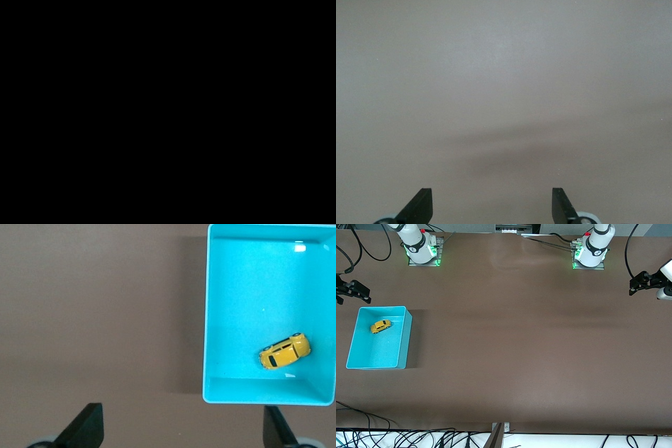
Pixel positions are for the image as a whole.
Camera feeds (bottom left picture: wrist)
I'd like to know the width of the car at pixel x=285, y=351.
Answer:
approximately 1.9 inches
How far off is the bin at pixel x=216, y=318 from whoever took this picture?
Answer:
approximately 22.9 inches
From the image, estimate how long the car at pixel x=285, y=351 really is.
Answer:
approximately 4.0 inches
how far the bin at pixel x=216, y=318 from the car at pixel x=285, y=351
Answer:
approximately 6.1 inches
